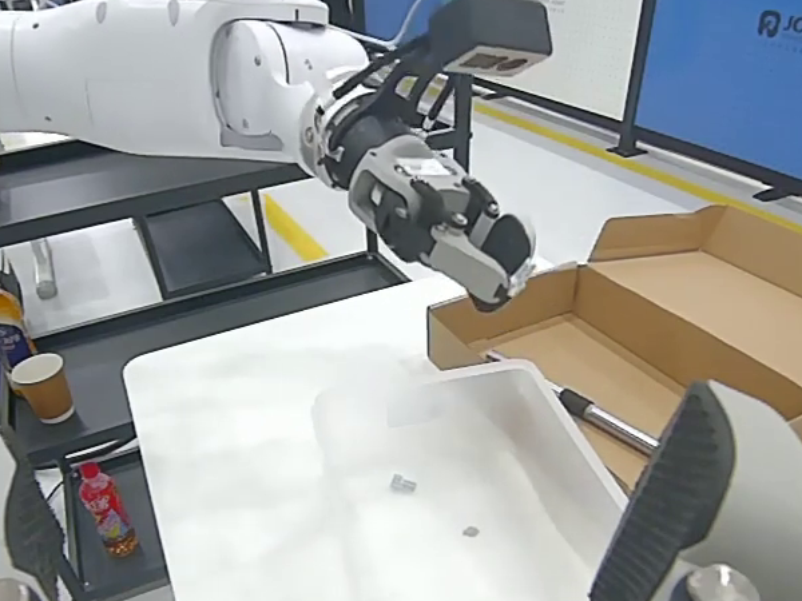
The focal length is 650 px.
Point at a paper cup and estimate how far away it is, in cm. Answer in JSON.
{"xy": [42, 378], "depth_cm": 107.5}
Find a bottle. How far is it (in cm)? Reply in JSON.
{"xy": [100, 496], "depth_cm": 116.3}
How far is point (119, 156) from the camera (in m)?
1.066
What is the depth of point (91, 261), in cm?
253.6
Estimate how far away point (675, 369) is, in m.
0.650
